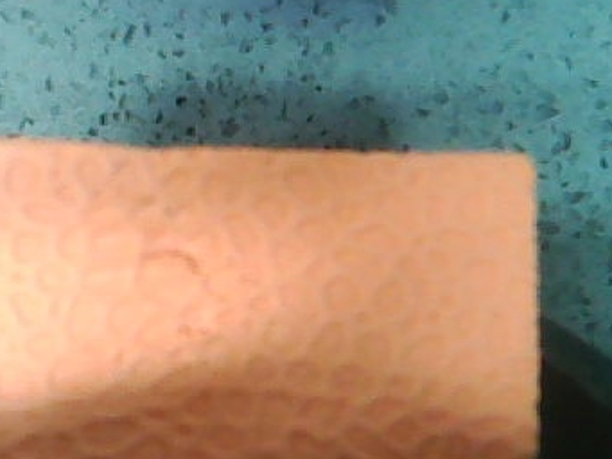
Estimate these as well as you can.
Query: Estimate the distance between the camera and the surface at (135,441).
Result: It's 8.5 centimetres away.
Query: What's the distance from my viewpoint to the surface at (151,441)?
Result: The surface at (151,441) sits about 8.5 centimetres away.
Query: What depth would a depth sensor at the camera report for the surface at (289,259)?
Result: The camera is 8.9 centimetres from the surface at (289,259).
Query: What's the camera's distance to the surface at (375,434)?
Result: It's about 8.7 centimetres away.
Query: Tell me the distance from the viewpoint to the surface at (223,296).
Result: 8.8 centimetres from the camera.
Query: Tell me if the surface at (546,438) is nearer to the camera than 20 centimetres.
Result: Yes.
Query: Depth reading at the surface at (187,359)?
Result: It's roughly 8.7 centimetres from the lens.
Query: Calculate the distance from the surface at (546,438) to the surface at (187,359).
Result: I get 3.9 centimetres.
